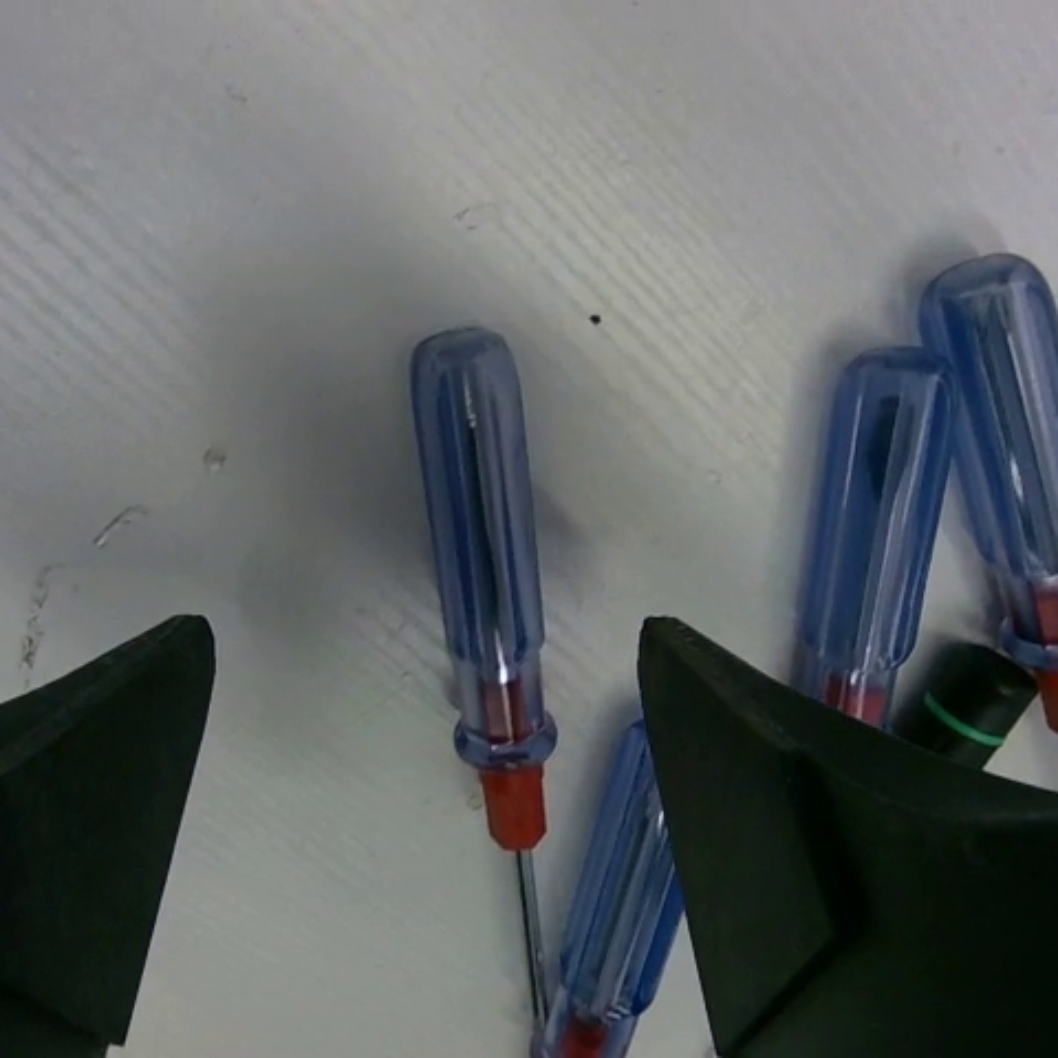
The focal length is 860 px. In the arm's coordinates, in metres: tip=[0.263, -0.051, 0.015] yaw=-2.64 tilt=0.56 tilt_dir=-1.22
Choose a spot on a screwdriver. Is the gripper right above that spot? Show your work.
Screwdriver: pixel (986, 309)
Spot straight below the gripper: (416, 591)
Offset right in the image ≈ 0.099 m
Offset up in the image ≈ 0.053 m
Image right, in the arm's axes = (cos(yaw), sin(yaw)) = (cos(-2.64), sin(-2.64)) = (-0.877, -0.481)
Image up, in the arm's axes = (-sin(yaw), cos(yaw)) = (0.481, -0.877)
Move = offset right × image right + offset up × image up = 0.099 × (-0.877, -0.481) + 0.053 × (0.481, -0.877) = (-0.061, -0.094) m
Target = tip + move = (0.263, -0.051) + (-0.061, -0.094) = (0.202, -0.145) m
Distance to move = √((-0.061)² + (-0.094)²) = 0.112 m
Lined up (within 0.02 m)? 0.112 ≥ 0.02, so no
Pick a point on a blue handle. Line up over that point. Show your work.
Blue handle: pixel (887, 452)
Spot straight below the gripper: (416, 591)
Offset right in the image ≈ 0.085 m
Offset up in the image ≈ 0.028 m
Image right, in the arm's axes = (cos(yaw), sin(yaw)) = (cos(-2.64), sin(-2.64)) = (-0.877, -0.481)
Image up, in the arm's axes = (-sin(yaw), cos(yaw)) = (0.481, -0.877)
Move = offset right × image right + offset up × image up = 0.085 × (-0.877, -0.481) + 0.028 × (0.481, -0.877) = (-0.061, -0.065) m
Target = tip + move = (0.263, -0.051) + (-0.061, -0.065) = (0.202, -0.116) m
Distance to move = √((-0.061)² + (-0.065)²) = 0.089 m
Lined up before moving (within 0.02 m)? 0.089 ≥ 0.02, so no
